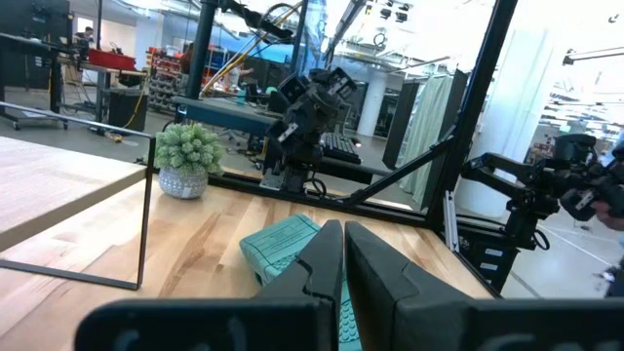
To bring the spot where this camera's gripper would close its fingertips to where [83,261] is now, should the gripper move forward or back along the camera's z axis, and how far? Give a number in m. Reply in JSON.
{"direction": "forward", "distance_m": 0.224}

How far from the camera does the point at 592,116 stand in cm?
314.4

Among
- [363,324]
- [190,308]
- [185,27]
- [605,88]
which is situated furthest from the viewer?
[185,27]

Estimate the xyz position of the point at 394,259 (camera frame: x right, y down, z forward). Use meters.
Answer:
(0.019, 0.019, 0.075)

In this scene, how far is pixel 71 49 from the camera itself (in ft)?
10.889

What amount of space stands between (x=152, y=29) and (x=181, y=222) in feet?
14.284

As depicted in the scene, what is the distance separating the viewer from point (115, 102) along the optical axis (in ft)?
11.314

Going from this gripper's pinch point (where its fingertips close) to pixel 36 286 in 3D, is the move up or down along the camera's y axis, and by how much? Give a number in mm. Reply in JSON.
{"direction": "down", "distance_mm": 81}

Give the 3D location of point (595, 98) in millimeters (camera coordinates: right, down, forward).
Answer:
(2806, -801, 3123)

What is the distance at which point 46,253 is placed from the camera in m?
0.334

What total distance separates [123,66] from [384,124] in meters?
3.143

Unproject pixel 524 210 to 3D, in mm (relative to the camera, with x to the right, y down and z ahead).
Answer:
(470, 70, 702)

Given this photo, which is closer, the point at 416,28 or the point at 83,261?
the point at 83,261

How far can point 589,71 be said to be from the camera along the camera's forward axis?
3133mm

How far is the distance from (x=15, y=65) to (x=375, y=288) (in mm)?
4563

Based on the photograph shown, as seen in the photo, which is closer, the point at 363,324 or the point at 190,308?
the point at 190,308

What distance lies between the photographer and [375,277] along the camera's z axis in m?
0.069

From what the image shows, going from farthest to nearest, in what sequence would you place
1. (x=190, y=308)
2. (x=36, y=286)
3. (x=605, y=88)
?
(x=605, y=88) > (x=36, y=286) > (x=190, y=308)

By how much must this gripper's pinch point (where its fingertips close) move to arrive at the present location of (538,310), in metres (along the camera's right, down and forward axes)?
(0.015, -0.004, -0.075)

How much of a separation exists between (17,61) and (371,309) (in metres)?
4.570

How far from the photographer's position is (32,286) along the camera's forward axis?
29.0 cm

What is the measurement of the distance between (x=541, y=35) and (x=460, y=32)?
1028 mm

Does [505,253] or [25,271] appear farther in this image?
[505,253]

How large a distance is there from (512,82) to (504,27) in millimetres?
3192

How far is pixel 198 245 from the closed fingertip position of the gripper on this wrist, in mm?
346

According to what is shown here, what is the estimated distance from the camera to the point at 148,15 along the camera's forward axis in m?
3.855

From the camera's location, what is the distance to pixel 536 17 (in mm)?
3092
